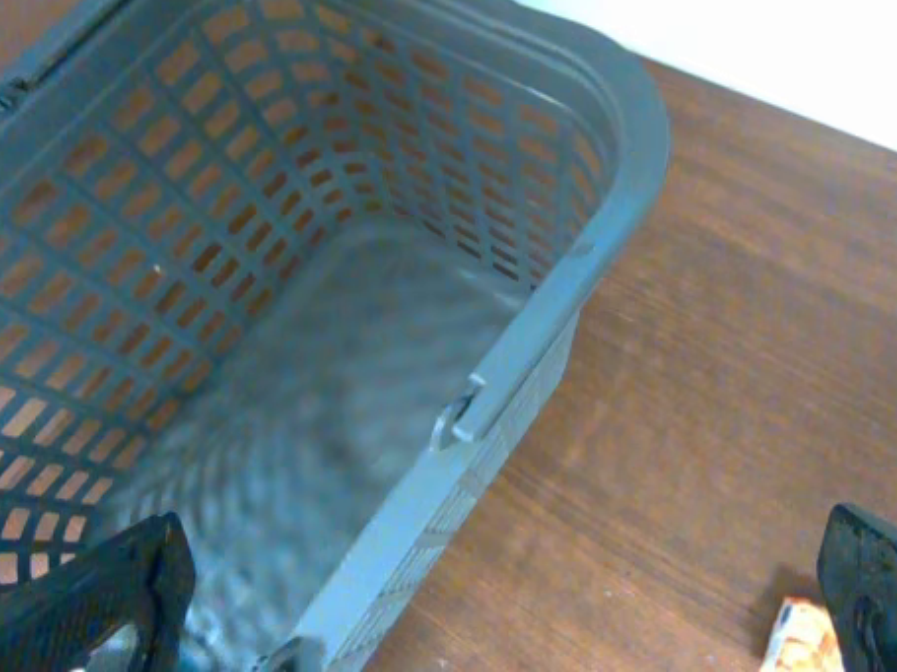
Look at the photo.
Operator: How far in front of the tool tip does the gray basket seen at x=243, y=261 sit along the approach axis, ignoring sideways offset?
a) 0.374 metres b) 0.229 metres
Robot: a
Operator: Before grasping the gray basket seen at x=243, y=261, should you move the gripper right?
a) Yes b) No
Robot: b
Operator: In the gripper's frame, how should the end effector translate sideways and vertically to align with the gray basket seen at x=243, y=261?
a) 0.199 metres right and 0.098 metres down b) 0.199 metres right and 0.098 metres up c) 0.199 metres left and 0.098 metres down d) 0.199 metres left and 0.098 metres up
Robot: c
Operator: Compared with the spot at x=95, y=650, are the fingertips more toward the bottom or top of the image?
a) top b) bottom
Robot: a
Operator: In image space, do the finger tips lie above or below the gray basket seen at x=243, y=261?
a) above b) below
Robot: b
